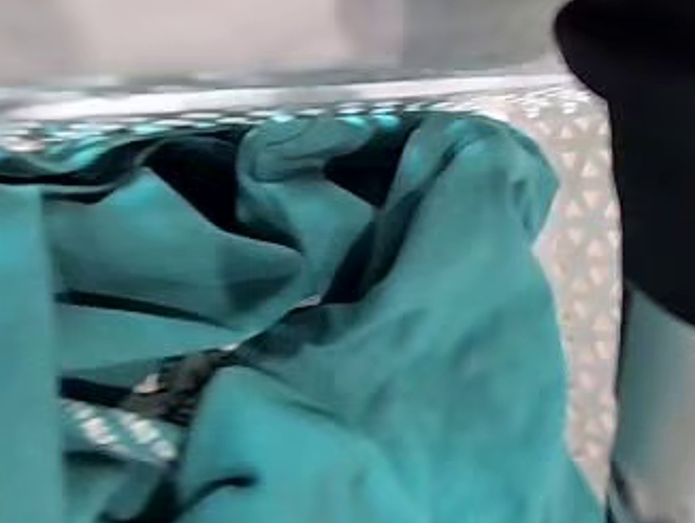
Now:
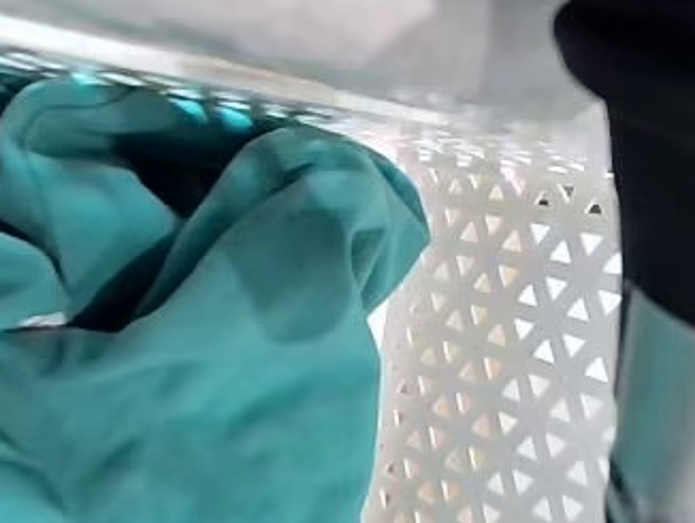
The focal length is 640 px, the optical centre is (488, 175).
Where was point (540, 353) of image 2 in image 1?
hidden
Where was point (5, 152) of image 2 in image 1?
[246, 185]
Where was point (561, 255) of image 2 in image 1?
hidden
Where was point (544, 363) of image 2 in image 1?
hidden
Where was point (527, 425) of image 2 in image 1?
hidden
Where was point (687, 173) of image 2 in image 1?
on the gripper
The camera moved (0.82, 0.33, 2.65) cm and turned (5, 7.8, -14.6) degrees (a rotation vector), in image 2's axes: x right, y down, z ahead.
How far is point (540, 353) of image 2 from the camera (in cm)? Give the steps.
In image 1: hidden, so can't triangulate
Estimated depth ≈ 18.6 cm
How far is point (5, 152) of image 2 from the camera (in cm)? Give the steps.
In image 1: (246, 185)
Lens distortion: small
With the camera's turn undone = (246, 185) rotated by (-5, -7.8, 14.6) degrees = (139, 166)
Parallax in x = 139 - 5 = 134 px
Pixels from centre = 139 - 488 = -349 px
Depth = (focal length × move right - pixels from centre × move ahead) / parallax = (640 × 0.82 - (-349) × 2.65) / 134 = (524.8 - (-924.85)) / 134 = 1449.65 / 134 = 10.8 cm
